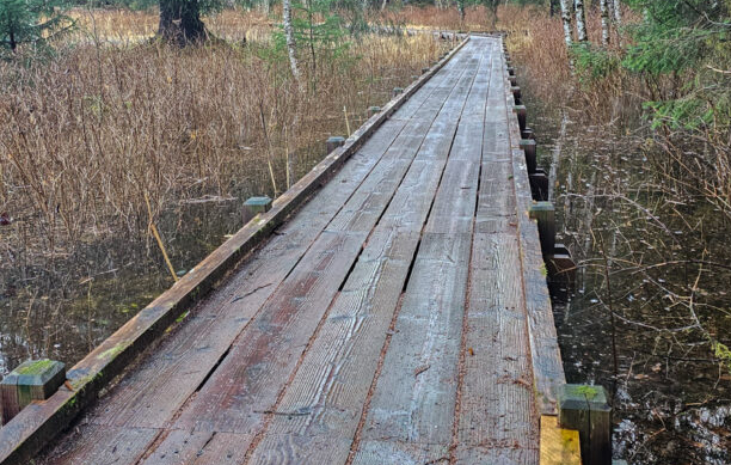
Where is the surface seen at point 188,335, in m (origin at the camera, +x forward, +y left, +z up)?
(3.00, 0.75, -0.43)

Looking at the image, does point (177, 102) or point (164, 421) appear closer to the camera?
point (164, 421)

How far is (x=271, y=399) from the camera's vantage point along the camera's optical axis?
251 cm

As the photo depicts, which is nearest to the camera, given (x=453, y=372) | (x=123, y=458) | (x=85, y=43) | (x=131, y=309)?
(x=123, y=458)

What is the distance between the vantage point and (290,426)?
2346mm

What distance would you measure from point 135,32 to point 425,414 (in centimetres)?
1558

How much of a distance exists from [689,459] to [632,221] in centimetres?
330

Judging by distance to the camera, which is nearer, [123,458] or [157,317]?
[123,458]

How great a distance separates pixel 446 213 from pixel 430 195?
0.47 m

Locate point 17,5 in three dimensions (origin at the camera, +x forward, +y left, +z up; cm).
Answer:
(933, 471, 309)

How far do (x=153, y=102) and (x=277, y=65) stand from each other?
5.21 m

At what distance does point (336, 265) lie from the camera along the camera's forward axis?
381 centimetres

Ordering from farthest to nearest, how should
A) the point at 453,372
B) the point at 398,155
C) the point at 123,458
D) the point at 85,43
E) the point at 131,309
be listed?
the point at 85,43 > the point at 398,155 > the point at 131,309 > the point at 453,372 > the point at 123,458

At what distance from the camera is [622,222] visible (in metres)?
5.96

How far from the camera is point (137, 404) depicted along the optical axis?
2490 mm

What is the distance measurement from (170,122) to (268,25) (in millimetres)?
10504

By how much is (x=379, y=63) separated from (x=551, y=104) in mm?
5088

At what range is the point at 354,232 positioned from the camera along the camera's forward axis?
436cm

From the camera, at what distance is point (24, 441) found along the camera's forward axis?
84.0 inches

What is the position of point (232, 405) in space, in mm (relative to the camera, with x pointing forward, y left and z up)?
(2473, 460, -599)

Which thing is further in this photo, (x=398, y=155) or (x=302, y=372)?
(x=398, y=155)

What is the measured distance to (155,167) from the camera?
604 centimetres

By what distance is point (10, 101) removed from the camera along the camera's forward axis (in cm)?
674
